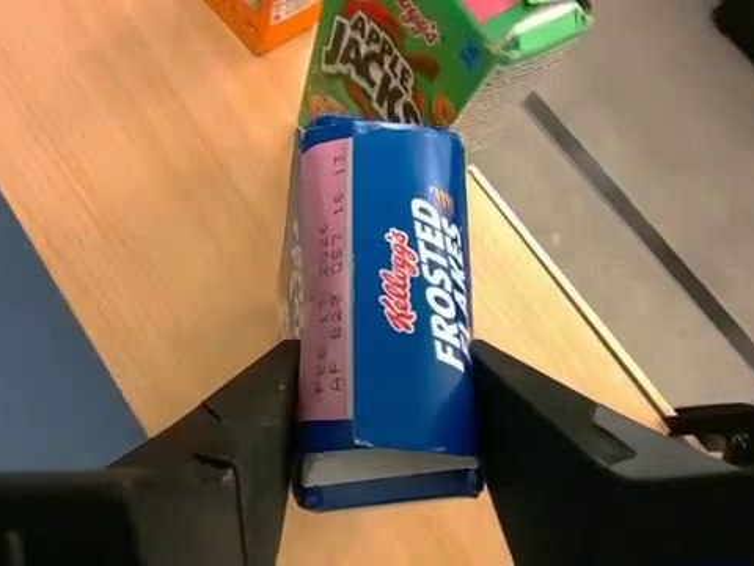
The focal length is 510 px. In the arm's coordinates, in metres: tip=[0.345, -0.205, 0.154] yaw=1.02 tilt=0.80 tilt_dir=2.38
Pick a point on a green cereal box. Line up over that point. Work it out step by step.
Green cereal box: at (420, 62)
Spot straight below the gripper: (394, 367)
Offset right in the picture: about 0.014 m
Offset up in the picture: about 0.099 m
Picture right, in the arm's axes = (cos(yaw), sin(yaw)) = (cos(1.02), sin(1.02)) = (0.523, 0.852)
Picture up, in the arm's axes = (-sin(yaw), cos(yaw)) = (-0.852, 0.523)
Move = offset right * picture right + offset up * picture up = 0.014 * (0.523, 0.852) + 0.099 * (-0.852, 0.523) = (-0.077, 0.064) m
Goal = tip + move = (0.345, -0.205) + (-0.077, 0.064) = (0.268, -0.141) m
Length of the move = sqrt((-0.077)^2 + 0.064^2) = 0.100 m
Lined up before the move (within 0.02 m)? 0.100 >= 0.02, so no
